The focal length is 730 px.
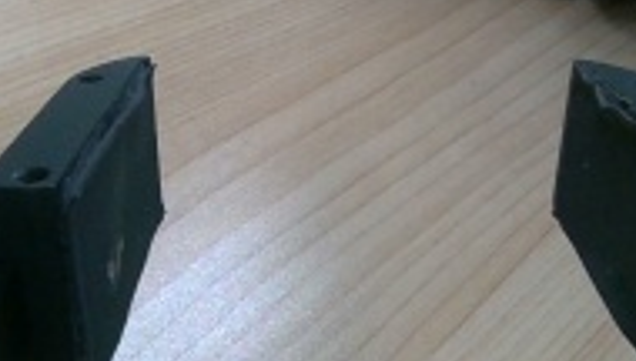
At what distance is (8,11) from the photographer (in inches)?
8.07

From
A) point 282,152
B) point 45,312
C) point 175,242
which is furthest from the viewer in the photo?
point 282,152

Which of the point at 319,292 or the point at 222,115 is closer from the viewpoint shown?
the point at 319,292

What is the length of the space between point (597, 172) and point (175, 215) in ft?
0.367

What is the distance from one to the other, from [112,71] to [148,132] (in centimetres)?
1.0

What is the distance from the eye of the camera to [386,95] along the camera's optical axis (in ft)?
0.718

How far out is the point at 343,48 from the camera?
0.225 m

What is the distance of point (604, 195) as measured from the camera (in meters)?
0.098

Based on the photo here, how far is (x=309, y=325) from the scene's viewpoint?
0.174 metres

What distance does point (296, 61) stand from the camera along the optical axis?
8.59 inches

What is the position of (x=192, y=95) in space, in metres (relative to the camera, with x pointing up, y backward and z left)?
(0.024, -0.203, 0.035)

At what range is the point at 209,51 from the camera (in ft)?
0.699

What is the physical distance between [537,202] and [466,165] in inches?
0.88

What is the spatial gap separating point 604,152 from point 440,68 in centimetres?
13.6

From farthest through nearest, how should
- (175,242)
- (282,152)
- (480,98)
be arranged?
(480,98) > (282,152) > (175,242)

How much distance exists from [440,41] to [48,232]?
182 millimetres

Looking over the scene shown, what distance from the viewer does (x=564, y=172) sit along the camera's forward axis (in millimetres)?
113

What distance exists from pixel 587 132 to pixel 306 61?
0.129 meters

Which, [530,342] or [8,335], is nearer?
[8,335]

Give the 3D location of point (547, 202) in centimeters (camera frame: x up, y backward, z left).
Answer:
(-0.6, -20.9, -6.6)

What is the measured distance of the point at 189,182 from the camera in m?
0.188

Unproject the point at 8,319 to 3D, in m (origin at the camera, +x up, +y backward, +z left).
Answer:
(-0.015, -0.079, 0.033)
